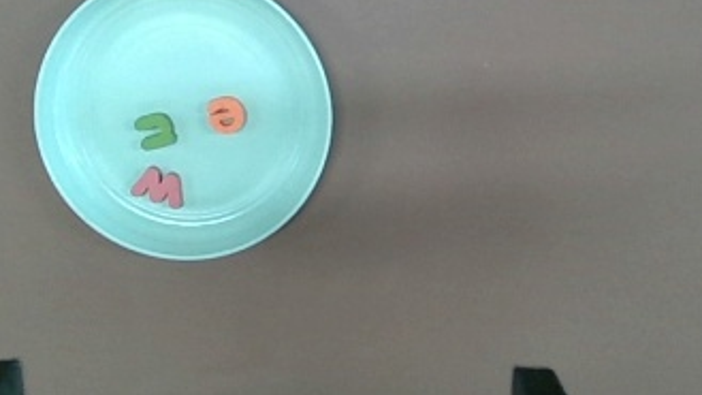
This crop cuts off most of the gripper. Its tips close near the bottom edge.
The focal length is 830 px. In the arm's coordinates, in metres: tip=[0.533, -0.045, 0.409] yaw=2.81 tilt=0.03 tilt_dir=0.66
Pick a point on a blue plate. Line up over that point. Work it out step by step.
Blue plate: pixel (184, 112)
Where the gripper would land: (316, 90)
Offset right in the image ≈ -0.092 m
Offset up in the image ≈ -0.017 m
Image right, in the arm's axes = (cos(yaw), sin(yaw)) = (cos(2.81), sin(2.81)) = (-0.946, 0.326)
Image up, in the arm's axes = (-sin(yaw), cos(yaw)) = (-0.326, -0.946)
Move = offset right × image right + offset up × image up = -0.092 × (-0.946, 0.326) + (-0.017) × (-0.326, -0.946) = (0.093, -0.014) m
New position = tip + move = (0.533, -0.045) + (0.093, -0.014) = (0.626, -0.059) m
Length of the move = √(0.093² + (-0.014)²) = 0.094 m
Lined up before moving (within 0.02 m)? 0.094 ≥ 0.02, so no
